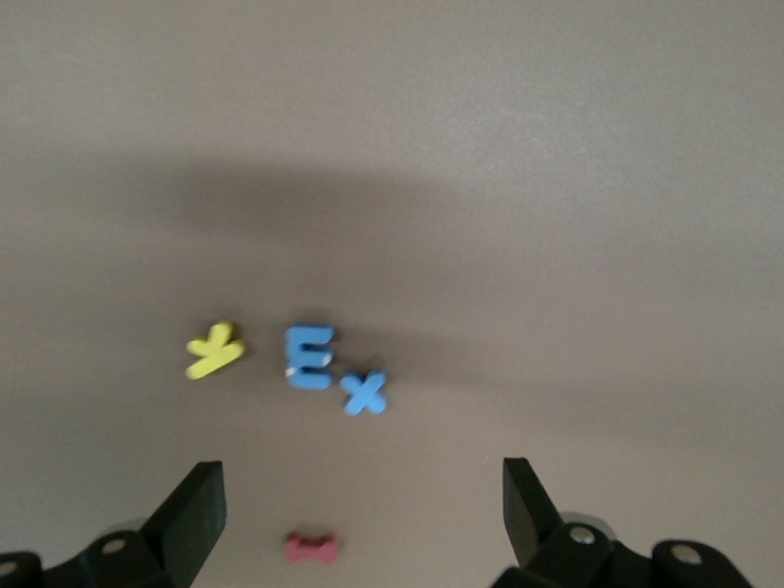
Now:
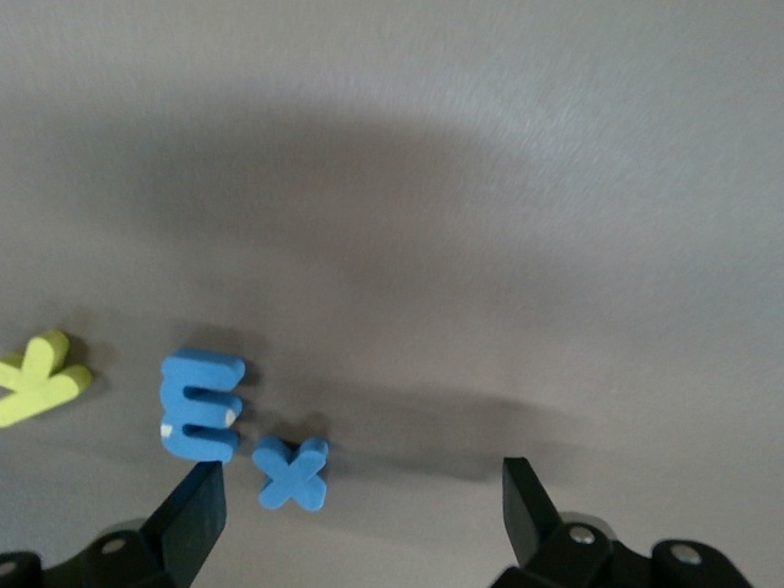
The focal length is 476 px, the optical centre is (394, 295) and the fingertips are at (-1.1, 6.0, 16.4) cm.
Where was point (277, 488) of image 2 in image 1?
[355, 401]
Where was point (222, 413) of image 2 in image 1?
[321, 358]
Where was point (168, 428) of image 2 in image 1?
[291, 370]
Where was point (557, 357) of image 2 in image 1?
[511, 305]
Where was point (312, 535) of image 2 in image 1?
[378, 431]
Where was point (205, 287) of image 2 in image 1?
[306, 284]
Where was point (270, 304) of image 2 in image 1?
[344, 292]
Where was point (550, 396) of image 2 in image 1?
[510, 330]
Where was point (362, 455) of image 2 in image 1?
[404, 377]
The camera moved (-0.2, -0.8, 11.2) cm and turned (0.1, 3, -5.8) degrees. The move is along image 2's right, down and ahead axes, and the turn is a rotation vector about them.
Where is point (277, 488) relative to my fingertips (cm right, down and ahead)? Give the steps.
Same point in image 1: (355, 401)
Lens distortion: small
Corrected for the turn = (355, 401) rotated by (-0.1, -3, 5.8) degrees = (319, 397)
Disparity in y = 397 - 488 = -91 px
Pixels from centre = 397 - 295 = 102 px
Depth = (focal length × move down - pixels from centre × move ahead) / disparity = (476 × (-0.8) - 102 × 11.2) / (-91) = (-380.8 - 1142.4) / (-91) = -1523.2 / (-91) = 16.7 cm
Right of the camera = (x - centre x) × depth / focal length = (277 - 394) × 16.7 / 476 = -4.1 cm
Down from the camera = (y - centre y) × depth / focal length = (488 - 295) × 16.7 / 476 = 6.8 cm
Offset = (right, down, depth) - fingertips = (-4.1, 6.8, 16.7) - (-1.1, 6.0, 16.4) = (-3.0, 0.8, 0.3) cm
If I closed now, would that point be between the fingertips? maybe
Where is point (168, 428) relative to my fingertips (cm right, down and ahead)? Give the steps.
Same point in image 1: (291, 370)
Lens distortion: small
Corrected for the turn = (291, 370) rotated by (-0.1, -3, 5.8) degrees = (257, 360)
Disparity in x = 257 - 168 = 89 px
Pixels from centre = 257 - 394 = -137 px
Depth = (focal length × move right - pixels from centre × move ahead) / disparity = (476 × (-0.2) - (-137) × 11.2) / 89 = (-95.2 - (-1534.4)) / 89 = 1439.2 / 89 = 16.2 cm
Right of the camera = (x - centre x) × depth / focal length = (168 - 394) × 16.2 / 476 = -7.7 cm
Down from the camera = (y - centre y) × depth / focal length = (428 - 295) × 16.2 / 476 = 4.5 cm
Offset = (right, down, depth) - fingertips = (-7.7, 4.5, 16.2) - (-1.1, 6.0, 16.4) = (-6.6, -1.5, -0.2) cm
If I closed now, would that point be between the fingertips? no
